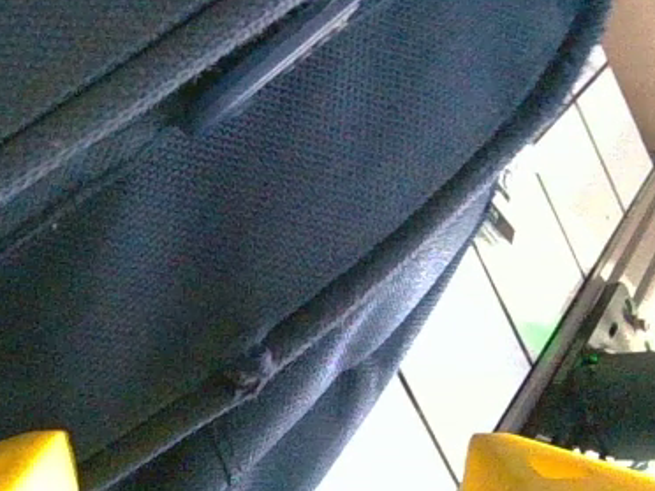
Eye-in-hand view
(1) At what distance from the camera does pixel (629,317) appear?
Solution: I'd estimate 50.6 cm.
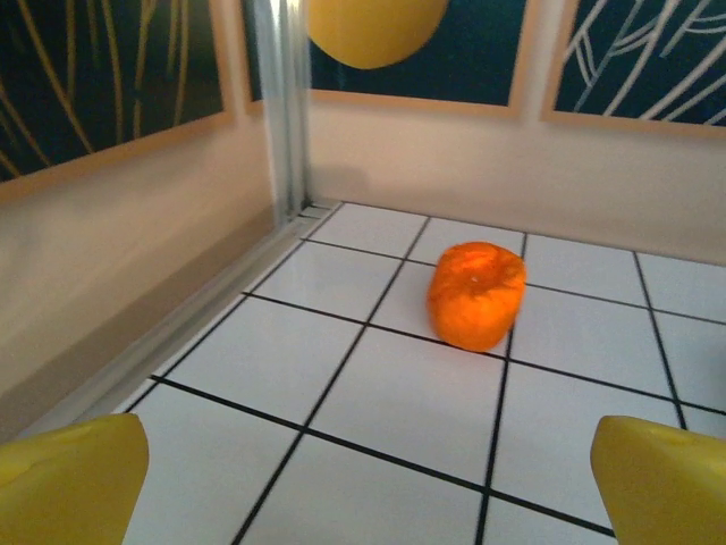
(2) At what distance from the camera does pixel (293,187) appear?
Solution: I'd estimate 53.8 cm.
